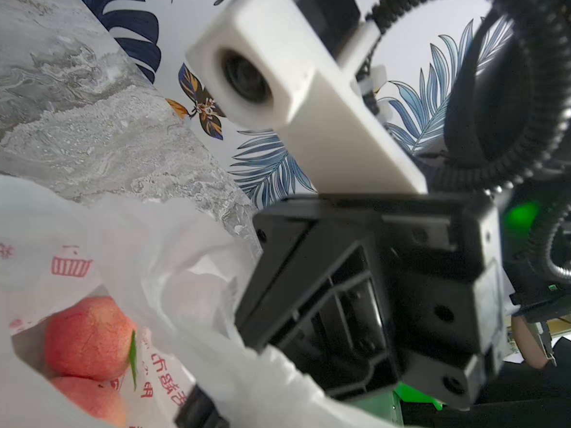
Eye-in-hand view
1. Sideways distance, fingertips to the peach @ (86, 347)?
5.7 in left.
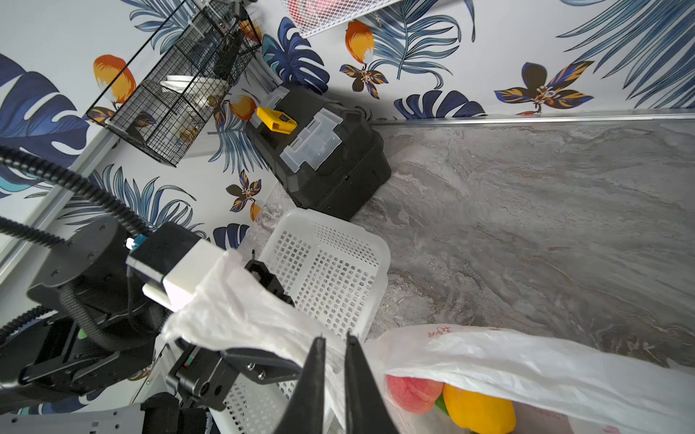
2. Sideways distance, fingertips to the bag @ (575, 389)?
6.3 in right.
